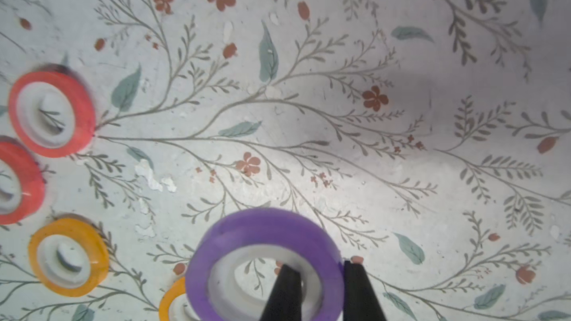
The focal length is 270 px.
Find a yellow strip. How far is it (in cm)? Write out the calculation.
Position in the image: (68, 227)
Endpoints: (51, 223), (87, 293)
Size in the image = √((87 − 51)² + (293 − 223)²) = 79 px
Actual size ≈ 5.4 cm
Depth = focal length × actual size / size in the image = 270 × 5.4 / 79 = 18.5 cm
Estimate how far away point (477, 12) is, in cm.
14.7
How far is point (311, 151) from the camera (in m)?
0.169
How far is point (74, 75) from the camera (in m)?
0.174
